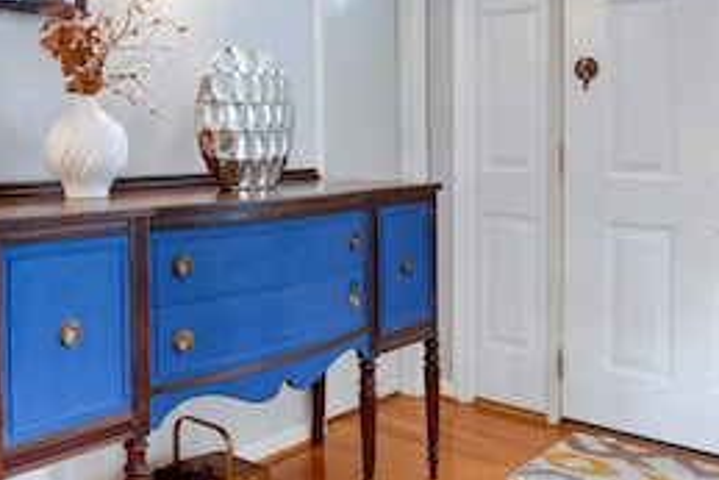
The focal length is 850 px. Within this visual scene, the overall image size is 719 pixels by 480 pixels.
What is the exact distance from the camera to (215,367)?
2.01 metres

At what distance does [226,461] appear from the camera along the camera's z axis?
2452 millimetres

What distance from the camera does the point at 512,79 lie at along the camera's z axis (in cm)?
345

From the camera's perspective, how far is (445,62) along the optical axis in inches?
141

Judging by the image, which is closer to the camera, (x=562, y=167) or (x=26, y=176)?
(x=26, y=176)

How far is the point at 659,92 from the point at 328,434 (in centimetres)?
169

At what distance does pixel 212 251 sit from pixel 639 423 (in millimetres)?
2013

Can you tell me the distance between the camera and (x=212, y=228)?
6.45 feet

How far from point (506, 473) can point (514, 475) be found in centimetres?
3

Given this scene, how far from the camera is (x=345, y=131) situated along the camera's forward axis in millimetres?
3378

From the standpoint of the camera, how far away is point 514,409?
364 cm

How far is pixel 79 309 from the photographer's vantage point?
1658mm

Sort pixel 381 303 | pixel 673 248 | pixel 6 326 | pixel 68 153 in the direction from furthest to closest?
pixel 673 248 > pixel 381 303 > pixel 68 153 > pixel 6 326

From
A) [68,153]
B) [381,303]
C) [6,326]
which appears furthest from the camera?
[381,303]

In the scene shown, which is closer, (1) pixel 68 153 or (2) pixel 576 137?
(1) pixel 68 153

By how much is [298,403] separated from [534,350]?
97 centimetres

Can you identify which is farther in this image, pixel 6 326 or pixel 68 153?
pixel 68 153

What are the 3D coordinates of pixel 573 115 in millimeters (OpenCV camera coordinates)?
(772, -480, 3353)

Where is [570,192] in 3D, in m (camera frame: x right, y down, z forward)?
(0.76, -0.19, 3.40)

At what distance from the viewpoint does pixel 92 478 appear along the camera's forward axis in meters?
2.38

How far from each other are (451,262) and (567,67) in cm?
90

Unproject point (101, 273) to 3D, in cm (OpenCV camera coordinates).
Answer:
(-52, 7, 170)

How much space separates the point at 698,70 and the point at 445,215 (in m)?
1.07
